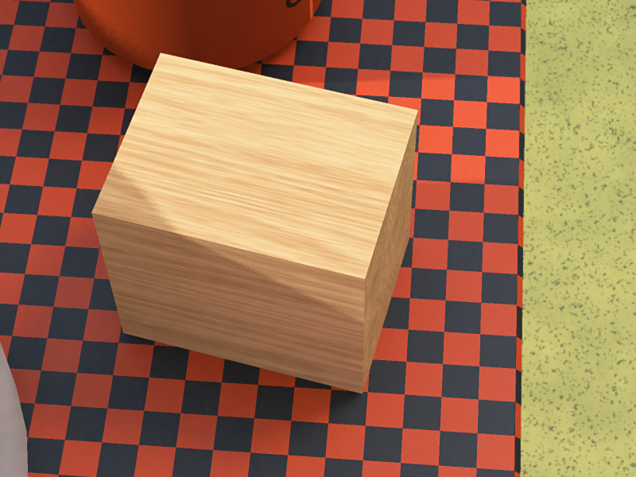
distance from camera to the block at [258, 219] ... 383 mm
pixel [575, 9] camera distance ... 1579 mm
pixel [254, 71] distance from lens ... 489 mm
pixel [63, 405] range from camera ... 428 mm
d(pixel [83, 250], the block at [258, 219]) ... 91 mm
